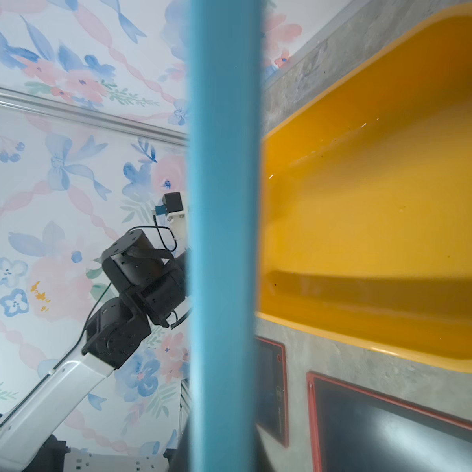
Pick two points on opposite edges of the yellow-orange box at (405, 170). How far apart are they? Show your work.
True size ≈ 24.1 cm
Opposite edges: (405, 34), (405, 358)
Apparent size = 358 - 34 = 324 px
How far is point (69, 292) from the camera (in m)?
0.747
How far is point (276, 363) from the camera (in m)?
0.447
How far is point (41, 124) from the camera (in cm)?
72.1
